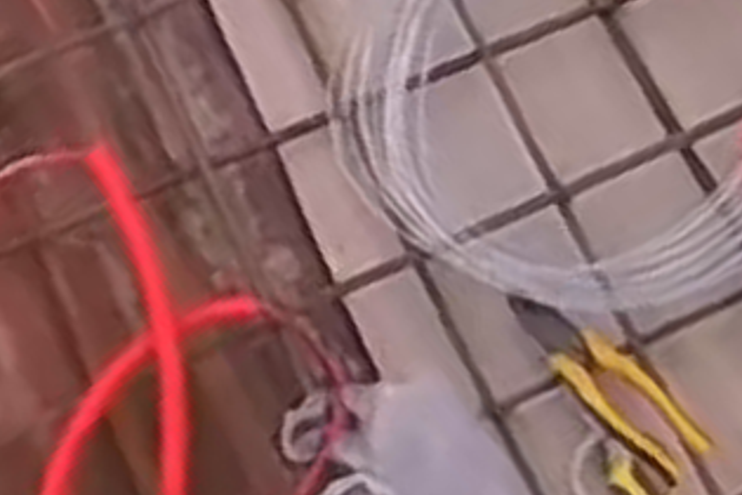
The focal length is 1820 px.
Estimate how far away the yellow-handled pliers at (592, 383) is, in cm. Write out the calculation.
Edge pixels: (509, 298), (672, 462)
Real span parallel to the image plane ≈ 19.3 cm
Span in pixels = √((672 − 509)² + (462 − 298)²) = 231 px
Distance from the camera = focal length × real span / span in pixels = 1820 × 19.3 / 231 = 152.1 cm
